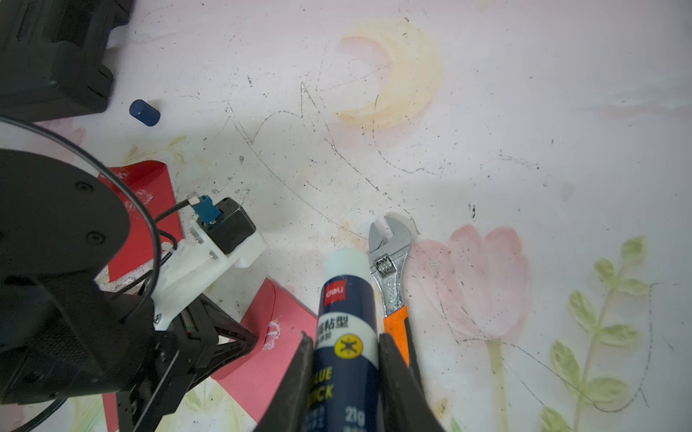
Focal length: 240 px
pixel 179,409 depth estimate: 25.6 cm.
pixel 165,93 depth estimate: 36.3 cm.
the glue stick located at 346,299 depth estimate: 9.8 cm.
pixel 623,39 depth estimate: 25.7 cm.
